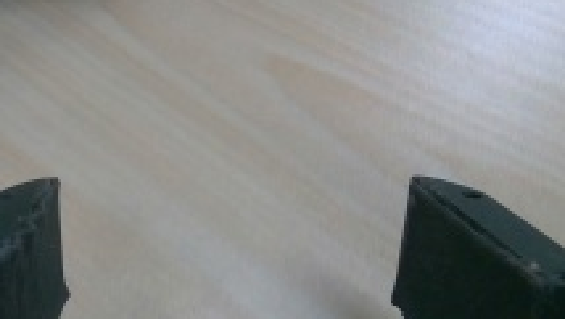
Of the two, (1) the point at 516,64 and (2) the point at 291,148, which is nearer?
(2) the point at 291,148

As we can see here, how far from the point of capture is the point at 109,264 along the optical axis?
12.3cm

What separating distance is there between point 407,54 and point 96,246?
104mm

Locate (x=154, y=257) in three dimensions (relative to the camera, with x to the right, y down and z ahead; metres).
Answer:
(-0.029, 0.022, 0.125)

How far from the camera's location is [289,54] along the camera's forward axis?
6.67 inches

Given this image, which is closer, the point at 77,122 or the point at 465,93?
the point at 77,122

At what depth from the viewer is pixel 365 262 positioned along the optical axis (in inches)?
5.19

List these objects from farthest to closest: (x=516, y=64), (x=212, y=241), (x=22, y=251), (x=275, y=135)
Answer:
1. (x=516, y=64)
2. (x=275, y=135)
3. (x=212, y=241)
4. (x=22, y=251)

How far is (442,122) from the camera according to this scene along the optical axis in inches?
6.29

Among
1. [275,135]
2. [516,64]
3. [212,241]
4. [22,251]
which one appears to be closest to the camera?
[22,251]

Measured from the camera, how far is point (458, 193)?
0.089 metres

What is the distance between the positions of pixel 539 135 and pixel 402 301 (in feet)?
0.264

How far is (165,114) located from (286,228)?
0.149 ft

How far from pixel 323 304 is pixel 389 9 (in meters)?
0.102

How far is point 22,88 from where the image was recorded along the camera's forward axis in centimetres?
15.0

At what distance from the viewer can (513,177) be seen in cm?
15.1

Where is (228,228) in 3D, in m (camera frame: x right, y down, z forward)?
(-0.013, 0.016, 0.132)

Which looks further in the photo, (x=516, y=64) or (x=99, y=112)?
(x=516, y=64)

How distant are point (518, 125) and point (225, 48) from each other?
0.081m

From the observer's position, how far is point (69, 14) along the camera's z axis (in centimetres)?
17.0

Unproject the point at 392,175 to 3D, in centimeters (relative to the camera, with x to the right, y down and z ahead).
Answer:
(2.6, 0.4, 14.7)

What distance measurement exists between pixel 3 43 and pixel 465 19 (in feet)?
0.456

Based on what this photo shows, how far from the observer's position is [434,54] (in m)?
0.175
